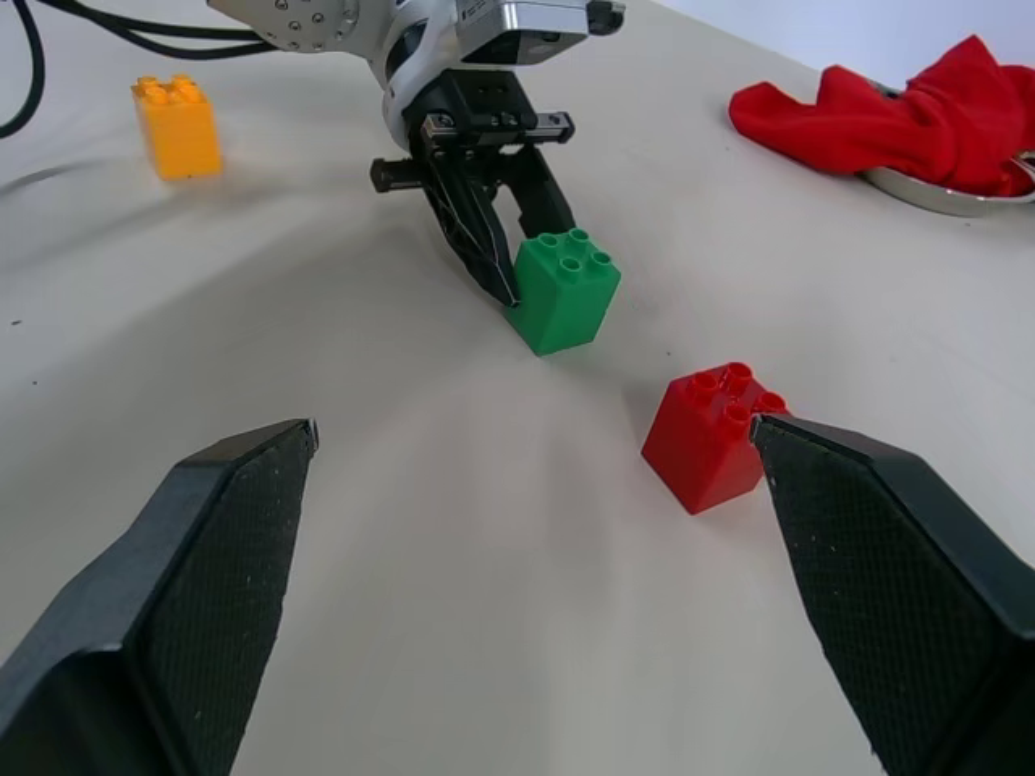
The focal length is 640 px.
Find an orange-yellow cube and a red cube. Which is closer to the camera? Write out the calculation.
Orange-yellow cube: at (173, 112), depth ≈ 29.1 cm
Red cube: at (699, 451), depth ≈ 20.2 cm
Comparison: 20.2 < 29.1
Closer: red cube
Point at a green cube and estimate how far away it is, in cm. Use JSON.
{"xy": [566, 275], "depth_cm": 23.9}
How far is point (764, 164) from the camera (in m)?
0.473
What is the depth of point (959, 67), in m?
0.511
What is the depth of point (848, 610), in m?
0.076
